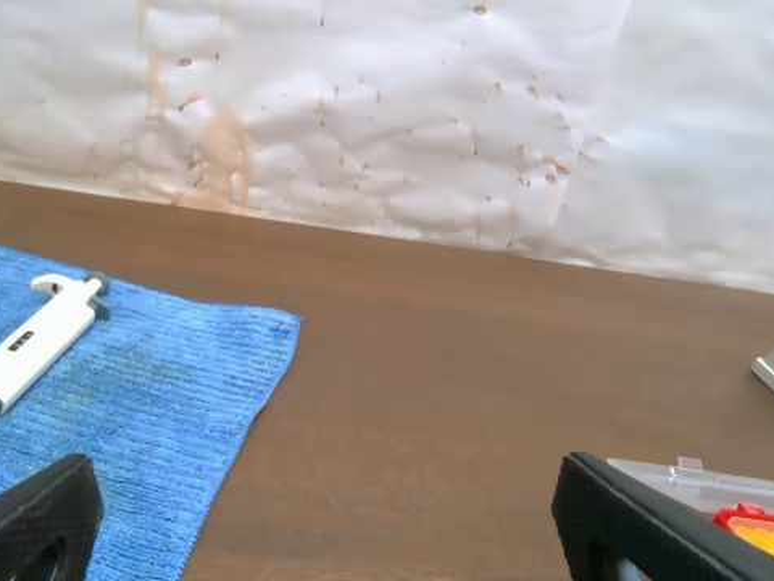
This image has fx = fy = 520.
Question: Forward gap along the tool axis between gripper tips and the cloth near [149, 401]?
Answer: Still 192 millimeters.

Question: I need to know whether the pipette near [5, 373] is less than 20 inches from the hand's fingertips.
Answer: yes

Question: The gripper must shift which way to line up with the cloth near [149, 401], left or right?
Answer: I'm going with left.

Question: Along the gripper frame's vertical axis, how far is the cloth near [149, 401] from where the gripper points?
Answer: Move the gripper 139 millimeters down.

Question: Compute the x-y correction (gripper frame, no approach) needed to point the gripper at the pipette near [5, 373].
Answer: Move 200 millimeters left and 112 millimeters down.

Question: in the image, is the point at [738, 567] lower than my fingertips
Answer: Yes.

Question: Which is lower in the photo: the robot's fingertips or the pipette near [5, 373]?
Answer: In the photo, the robot's fingertips appear lower than the pipette near [5, 373].

